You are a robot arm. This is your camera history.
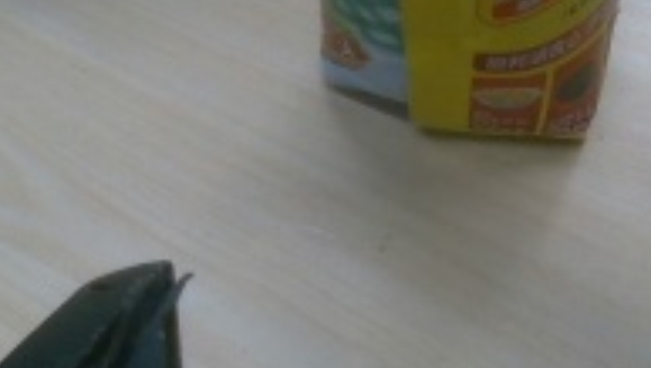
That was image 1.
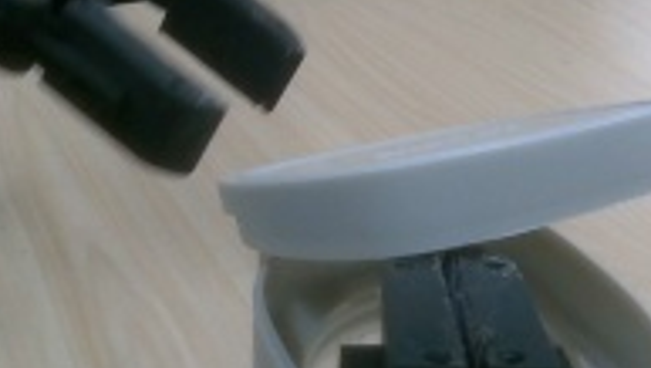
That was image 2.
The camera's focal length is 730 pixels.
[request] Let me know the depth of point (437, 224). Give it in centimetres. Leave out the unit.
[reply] 10.2
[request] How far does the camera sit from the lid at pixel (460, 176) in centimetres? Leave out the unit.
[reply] 9.9
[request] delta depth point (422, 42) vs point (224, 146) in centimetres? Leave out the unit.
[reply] 10.9
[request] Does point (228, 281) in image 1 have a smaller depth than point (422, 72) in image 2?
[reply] yep
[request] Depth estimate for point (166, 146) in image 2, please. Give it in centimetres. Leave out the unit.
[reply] 16.8
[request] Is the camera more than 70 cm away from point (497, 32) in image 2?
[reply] nope
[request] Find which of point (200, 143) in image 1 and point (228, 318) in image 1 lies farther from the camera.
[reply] point (200, 143) in image 1
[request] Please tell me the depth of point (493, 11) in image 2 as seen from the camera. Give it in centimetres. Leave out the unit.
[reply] 53.1
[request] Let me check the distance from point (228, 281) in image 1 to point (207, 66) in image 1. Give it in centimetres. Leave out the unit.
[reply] 8.0
